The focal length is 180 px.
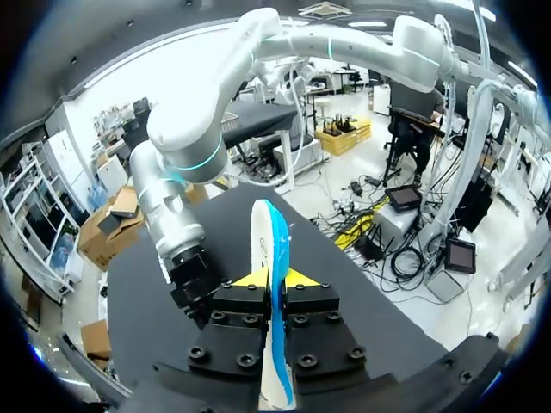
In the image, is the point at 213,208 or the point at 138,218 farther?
the point at 138,218

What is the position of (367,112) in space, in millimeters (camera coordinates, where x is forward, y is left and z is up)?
(3322, -1985, 1983)

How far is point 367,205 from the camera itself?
144.2 cm

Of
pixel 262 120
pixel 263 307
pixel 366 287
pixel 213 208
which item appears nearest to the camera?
pixel 263 307

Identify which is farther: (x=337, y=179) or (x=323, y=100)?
(x=323, y=100)

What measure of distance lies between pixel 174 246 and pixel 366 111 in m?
4.321

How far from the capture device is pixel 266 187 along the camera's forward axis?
589 millimetres

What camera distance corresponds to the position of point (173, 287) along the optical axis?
1.188 ft

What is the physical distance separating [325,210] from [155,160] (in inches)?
53.76

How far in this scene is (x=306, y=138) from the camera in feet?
5.784

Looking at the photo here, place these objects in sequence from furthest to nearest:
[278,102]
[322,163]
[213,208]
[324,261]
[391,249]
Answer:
1. [322,163]
2. [278,102]
3. [391,249]
4. [213,208]
5. [324,261]

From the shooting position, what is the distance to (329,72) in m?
4.238

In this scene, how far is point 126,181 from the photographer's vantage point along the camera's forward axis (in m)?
2.662

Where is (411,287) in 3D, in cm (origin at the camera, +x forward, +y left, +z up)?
(74.7, -77.5, -49.6)

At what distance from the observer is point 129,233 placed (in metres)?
0.930

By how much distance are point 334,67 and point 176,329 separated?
248.82 inches

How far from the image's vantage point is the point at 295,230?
1.459 ft

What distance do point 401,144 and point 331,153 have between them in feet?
2.839

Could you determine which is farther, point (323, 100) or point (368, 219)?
point (323, 100)

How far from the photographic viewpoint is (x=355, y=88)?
4949mm

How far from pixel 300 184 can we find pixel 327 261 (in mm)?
1447

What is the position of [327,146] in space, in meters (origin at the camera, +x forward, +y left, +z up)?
(2.083, -0.609, 0.670)

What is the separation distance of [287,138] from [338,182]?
694mm
